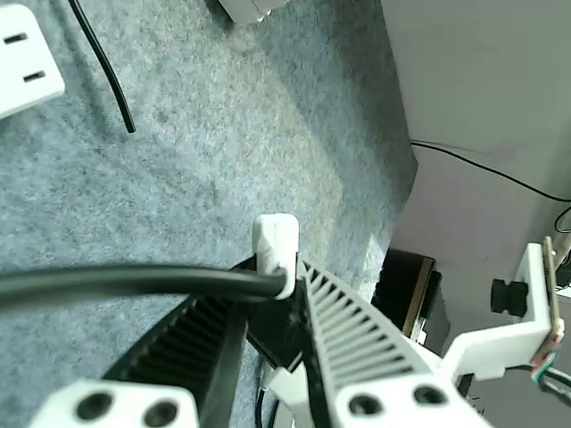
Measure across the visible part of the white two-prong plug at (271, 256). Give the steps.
Actual size ≈ 1.2 cm
Endpoints: (256, 256), (297, 256)
Apparent size = 297 - 256 = 41 px
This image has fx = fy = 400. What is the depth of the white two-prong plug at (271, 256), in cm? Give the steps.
Depth = focal length · actual size / apparent size = 400 · 1.2 / 41 = 11.7 cm
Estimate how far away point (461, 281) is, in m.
1.055
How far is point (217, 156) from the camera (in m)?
0.262
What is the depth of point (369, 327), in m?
0.095
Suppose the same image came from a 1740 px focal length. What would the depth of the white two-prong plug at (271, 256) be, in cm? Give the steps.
Depth = focal length · actual size / apparent size = 1740 · 1.2 / 41 = 50.9 cm
